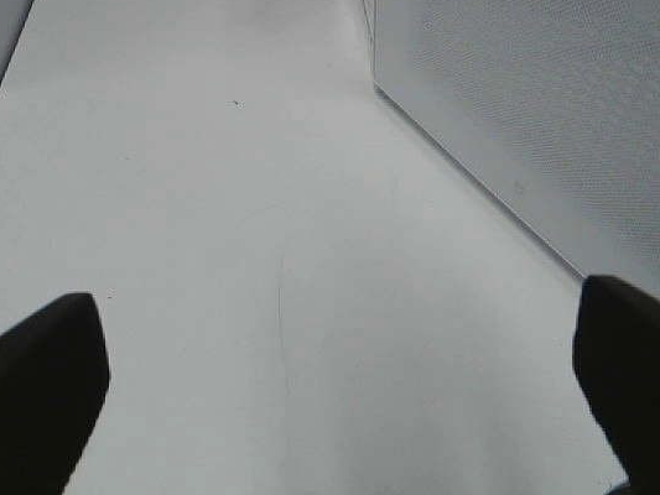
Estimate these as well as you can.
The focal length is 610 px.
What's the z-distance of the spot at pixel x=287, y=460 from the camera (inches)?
13.8 inches.
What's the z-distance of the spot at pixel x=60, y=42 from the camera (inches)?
23.5 inches.
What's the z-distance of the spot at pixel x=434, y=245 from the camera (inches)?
17.0 inches.
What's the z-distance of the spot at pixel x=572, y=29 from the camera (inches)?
12.4 inches.
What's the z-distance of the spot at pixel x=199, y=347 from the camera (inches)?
15.6 inches.
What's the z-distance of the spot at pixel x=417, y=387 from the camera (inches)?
14.6 inches.
